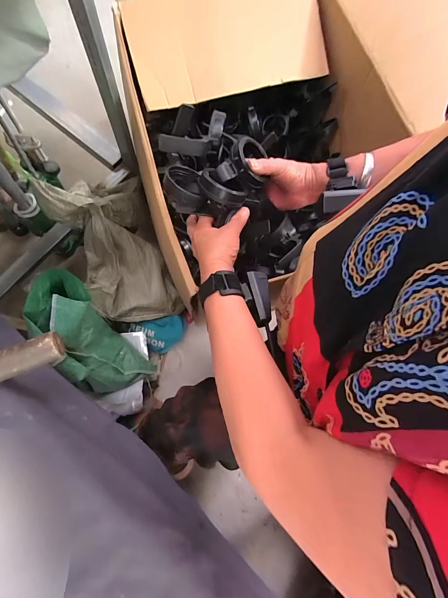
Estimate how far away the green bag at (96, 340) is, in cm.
54.2
